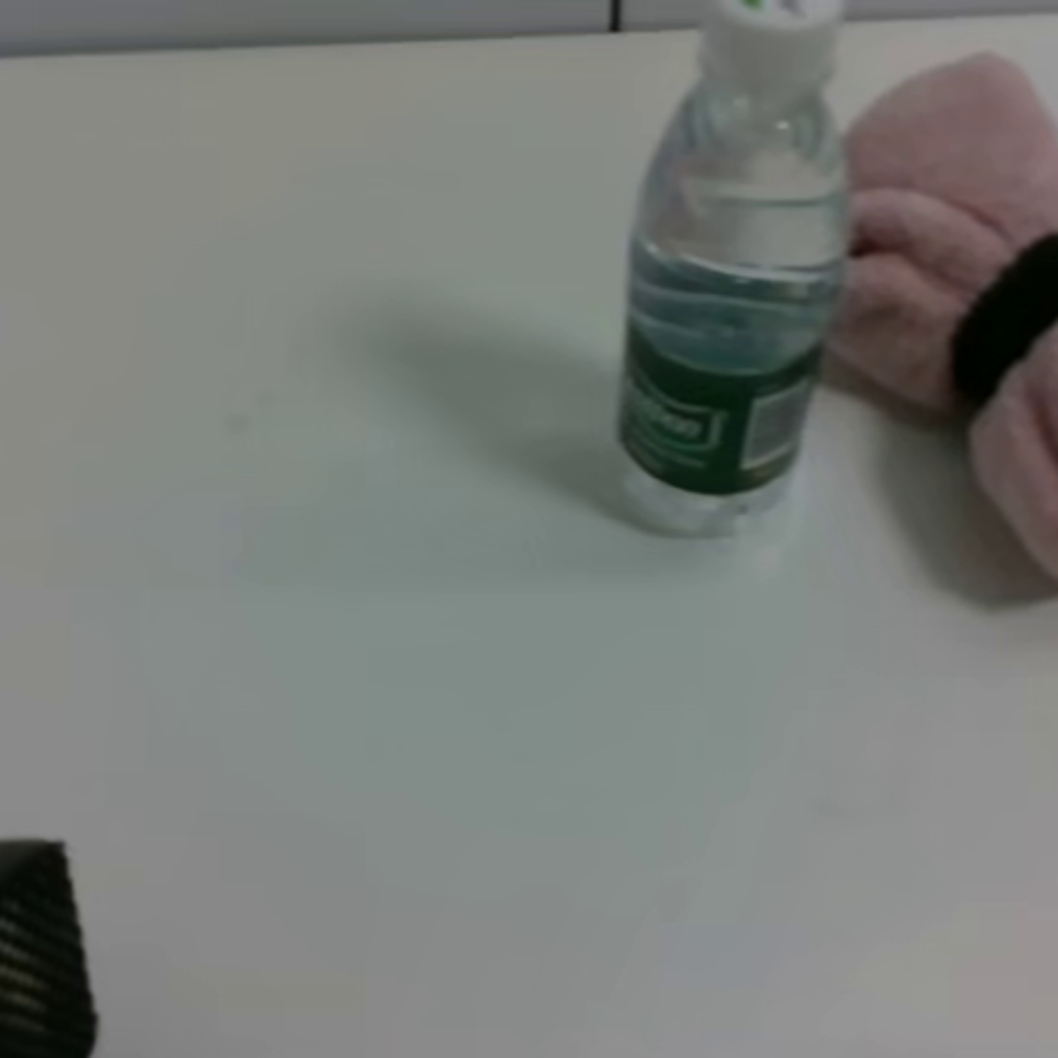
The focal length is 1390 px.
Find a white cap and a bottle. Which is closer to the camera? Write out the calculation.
White cap: pixel (771, 47), depth ≈ 34.3 cm
Bottle: pixel (739, 219), depth ≈ 38.0 cm
Comparison: 34.3 < 38.0
Answer: white cap
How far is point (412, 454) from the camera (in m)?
0.491
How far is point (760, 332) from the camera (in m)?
0.402
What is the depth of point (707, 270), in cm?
39.1
